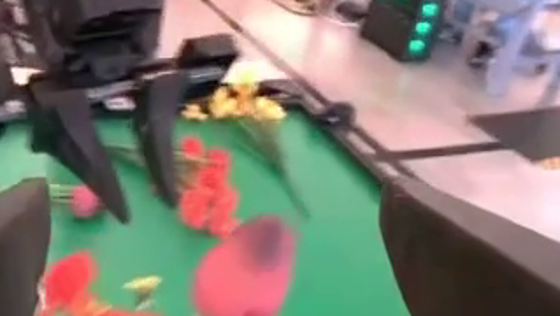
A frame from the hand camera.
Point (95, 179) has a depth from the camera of 12.9 inches.
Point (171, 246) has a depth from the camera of 24.7 inches.
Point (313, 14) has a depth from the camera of 160.7 inches.
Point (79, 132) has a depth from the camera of 12.4 inches.
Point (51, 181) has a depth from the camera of 26.2 inches.
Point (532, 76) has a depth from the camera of 146.5 inches.
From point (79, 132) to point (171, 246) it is 13.0 inches.
